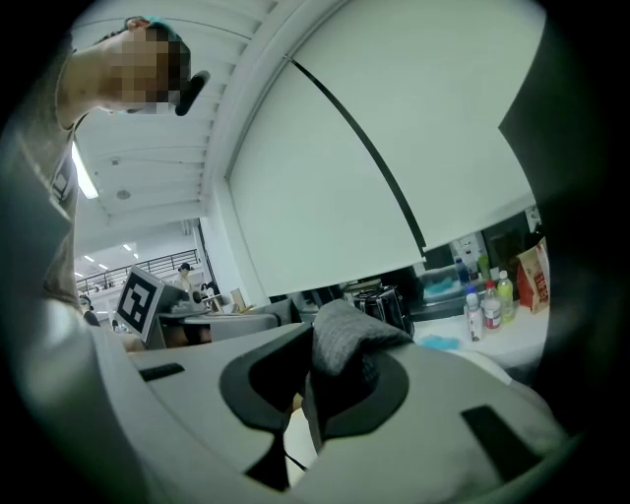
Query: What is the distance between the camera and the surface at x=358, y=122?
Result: The surface at x=358, y=122 sits about 56.9 cm away.
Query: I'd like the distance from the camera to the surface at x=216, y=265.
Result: Somewhere near 271.7 cm.
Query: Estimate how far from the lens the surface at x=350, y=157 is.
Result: It's roughly 65.1 cm from the lens.
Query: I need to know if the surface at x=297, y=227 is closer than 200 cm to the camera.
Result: yes
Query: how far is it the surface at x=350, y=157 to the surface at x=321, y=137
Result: 24.4 cm
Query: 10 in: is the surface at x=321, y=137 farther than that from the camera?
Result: yes
